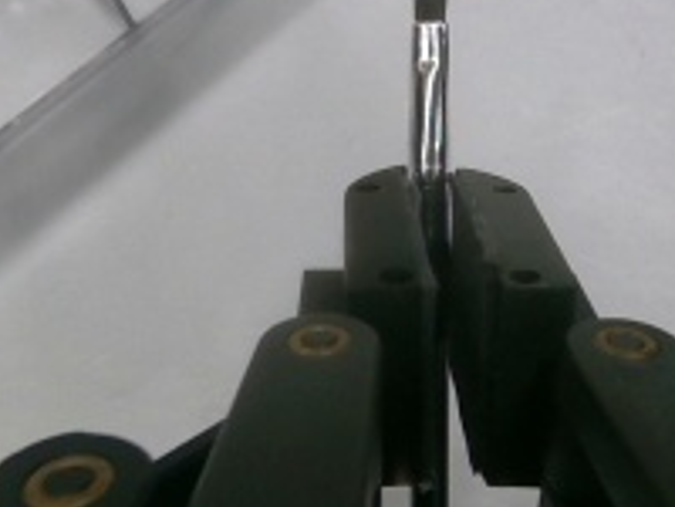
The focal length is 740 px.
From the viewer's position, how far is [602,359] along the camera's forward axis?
0.075 metres

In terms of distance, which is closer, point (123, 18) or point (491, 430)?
point (491, 430)

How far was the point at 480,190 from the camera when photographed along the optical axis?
0.356ft

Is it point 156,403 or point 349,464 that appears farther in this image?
point 156,403

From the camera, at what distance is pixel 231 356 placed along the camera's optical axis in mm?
160

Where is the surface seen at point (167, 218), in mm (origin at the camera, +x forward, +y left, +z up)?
(167, 37, 8)

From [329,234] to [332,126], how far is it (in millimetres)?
25

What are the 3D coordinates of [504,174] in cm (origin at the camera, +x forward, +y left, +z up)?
(16.7, -3.8, 1.8)

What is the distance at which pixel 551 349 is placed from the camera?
3.38 inches

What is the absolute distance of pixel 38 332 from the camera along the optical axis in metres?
0.162

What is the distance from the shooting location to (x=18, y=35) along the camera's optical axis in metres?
0.173

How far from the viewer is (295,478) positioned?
6.0cm

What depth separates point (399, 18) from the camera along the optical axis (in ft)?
0.574

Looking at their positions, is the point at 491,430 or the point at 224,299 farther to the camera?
the point at 224,299

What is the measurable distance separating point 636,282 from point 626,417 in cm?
10.4

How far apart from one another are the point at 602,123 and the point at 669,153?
17 millimetres

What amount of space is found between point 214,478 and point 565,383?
4.0cm
